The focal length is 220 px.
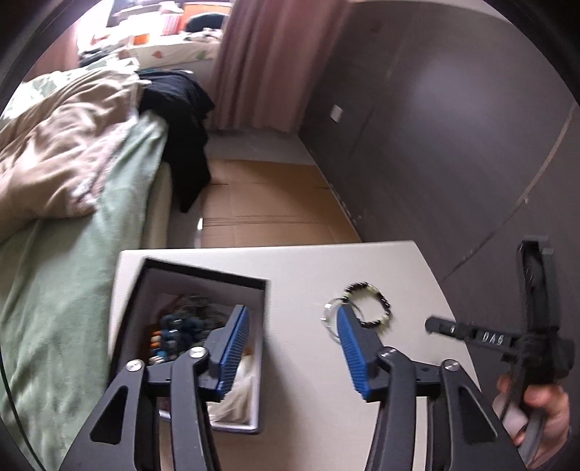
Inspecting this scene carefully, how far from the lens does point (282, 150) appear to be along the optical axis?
1343mm

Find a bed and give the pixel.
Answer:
(73, 181)

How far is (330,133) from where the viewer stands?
1.150 meters

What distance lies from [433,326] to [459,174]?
582 mm

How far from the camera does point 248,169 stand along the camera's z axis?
111.9cm

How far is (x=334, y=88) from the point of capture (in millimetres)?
1043

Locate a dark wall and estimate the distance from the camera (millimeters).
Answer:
(435, 127), 558 millimeters

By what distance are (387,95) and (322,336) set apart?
3.250 feet

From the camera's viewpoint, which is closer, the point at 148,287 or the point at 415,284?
the point at 148,287

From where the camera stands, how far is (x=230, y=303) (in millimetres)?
196

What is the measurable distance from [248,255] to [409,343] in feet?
0.733

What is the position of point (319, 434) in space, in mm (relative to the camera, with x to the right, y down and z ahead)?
(25, 164, 150)

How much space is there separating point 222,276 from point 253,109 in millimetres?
1453

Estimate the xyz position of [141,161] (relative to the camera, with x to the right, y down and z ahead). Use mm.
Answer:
(-285, -173, 330)

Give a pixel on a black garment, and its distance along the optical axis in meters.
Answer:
(180, 119), 0.522 meters

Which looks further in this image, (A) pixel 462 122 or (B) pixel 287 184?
(B) pixel 287 184

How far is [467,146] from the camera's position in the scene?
46.5 cm

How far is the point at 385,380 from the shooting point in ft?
0.211

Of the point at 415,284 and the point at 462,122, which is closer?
the point at 415,284

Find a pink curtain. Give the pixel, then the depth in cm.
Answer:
(268, 62), 97.3 cm

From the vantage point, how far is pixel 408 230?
29.25 inches

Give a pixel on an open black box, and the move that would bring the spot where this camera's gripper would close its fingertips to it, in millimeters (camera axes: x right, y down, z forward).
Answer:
[188, 325], offset (-80, 23, 24)
